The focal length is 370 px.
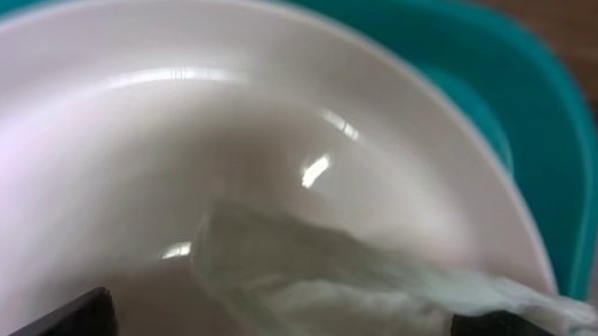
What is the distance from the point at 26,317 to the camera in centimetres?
9.2

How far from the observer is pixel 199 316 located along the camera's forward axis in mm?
99

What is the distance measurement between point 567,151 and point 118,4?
0.122 m

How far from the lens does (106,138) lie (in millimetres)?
95

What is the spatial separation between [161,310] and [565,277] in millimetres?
113

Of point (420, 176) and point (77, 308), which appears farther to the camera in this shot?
point (420, 176)

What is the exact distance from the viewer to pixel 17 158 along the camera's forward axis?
9.1 cm

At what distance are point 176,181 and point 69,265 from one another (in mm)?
35

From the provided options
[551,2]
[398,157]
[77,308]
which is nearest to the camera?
[77,308]

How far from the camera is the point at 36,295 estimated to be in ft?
0.303

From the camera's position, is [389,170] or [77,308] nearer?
[77,308]

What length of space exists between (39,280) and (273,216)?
0.063 meters

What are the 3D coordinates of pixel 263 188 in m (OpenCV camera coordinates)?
(-0.010, 0.006, 0.102)

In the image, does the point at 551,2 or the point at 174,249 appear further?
the point at 551,2

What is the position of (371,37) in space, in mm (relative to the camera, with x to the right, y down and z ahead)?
(20, -37, 107)

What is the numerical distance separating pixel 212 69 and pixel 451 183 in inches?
2.66

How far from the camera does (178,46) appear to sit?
0.289ft

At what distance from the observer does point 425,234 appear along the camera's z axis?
10.2 cm

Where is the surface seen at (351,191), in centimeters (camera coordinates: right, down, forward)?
(1.4, 0.6, 10.2)

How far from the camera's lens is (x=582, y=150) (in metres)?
0.106

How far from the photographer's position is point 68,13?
8.0cm

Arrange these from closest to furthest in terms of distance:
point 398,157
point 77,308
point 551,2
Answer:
point 77,308
point 398,157
point 551,2

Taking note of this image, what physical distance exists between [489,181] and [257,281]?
65 millimetres
